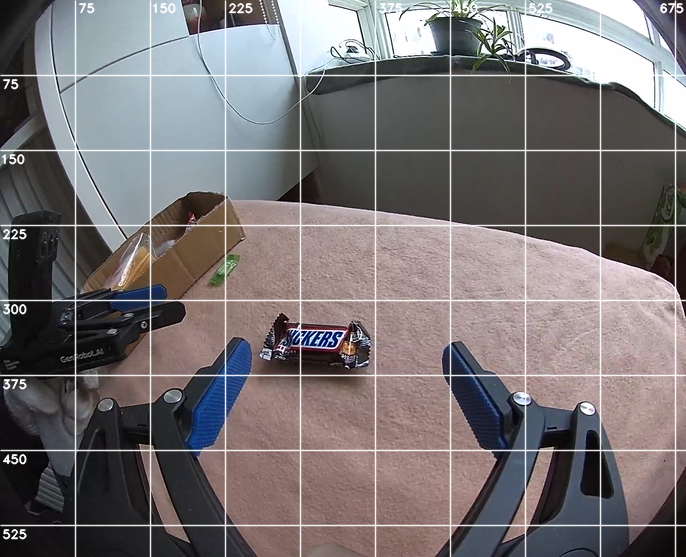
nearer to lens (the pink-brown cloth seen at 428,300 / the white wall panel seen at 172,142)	the pink-brown cloth
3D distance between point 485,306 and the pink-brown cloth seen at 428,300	48 mm
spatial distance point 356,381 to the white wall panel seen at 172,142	538 mm
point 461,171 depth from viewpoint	607 mm
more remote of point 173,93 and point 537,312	point 173,93
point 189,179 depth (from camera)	466 mm
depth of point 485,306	192 mm
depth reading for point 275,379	185 mm
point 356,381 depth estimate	174 mm
